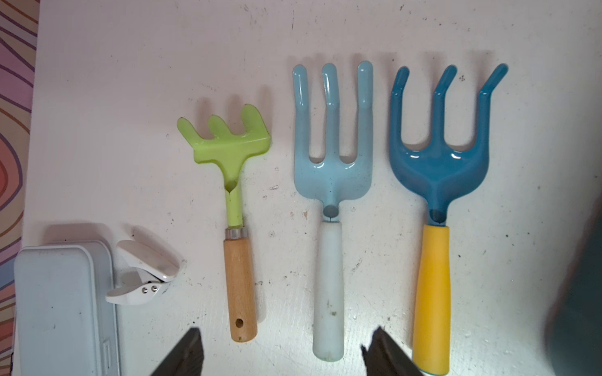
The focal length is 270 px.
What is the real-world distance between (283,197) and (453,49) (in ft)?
0.565

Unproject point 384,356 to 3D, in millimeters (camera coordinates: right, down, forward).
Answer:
(24, 45, 80)

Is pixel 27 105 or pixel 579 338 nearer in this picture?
pixel 579 338

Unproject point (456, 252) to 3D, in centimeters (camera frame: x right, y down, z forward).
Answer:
(12.1, 4.7, 22.2)

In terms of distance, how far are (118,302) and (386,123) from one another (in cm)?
27.4

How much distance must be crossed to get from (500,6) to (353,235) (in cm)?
19.8

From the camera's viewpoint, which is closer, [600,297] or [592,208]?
[600,297]

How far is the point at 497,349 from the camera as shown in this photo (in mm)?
220

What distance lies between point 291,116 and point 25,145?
1.139ft

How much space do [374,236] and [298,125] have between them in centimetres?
10.7

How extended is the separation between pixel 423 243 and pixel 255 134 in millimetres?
155

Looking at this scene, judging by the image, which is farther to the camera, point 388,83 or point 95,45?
point 95,45

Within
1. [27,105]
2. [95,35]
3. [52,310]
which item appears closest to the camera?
[52,310]

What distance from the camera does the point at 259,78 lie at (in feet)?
0.788

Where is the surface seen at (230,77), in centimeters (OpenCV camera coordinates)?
(-6.4, -9.3, 24.3)

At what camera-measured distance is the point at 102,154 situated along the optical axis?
261 mm

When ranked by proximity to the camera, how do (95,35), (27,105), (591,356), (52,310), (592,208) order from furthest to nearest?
(27,105) > (95,35) > (52,310) > (592,208) > (591,356)

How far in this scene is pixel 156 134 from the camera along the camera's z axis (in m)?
0.253

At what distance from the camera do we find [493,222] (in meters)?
0.219

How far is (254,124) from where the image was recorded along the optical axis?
22.1 centimetres

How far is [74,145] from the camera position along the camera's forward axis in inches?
10.43

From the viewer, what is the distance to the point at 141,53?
0.255 meters

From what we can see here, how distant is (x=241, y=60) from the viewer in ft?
0.795
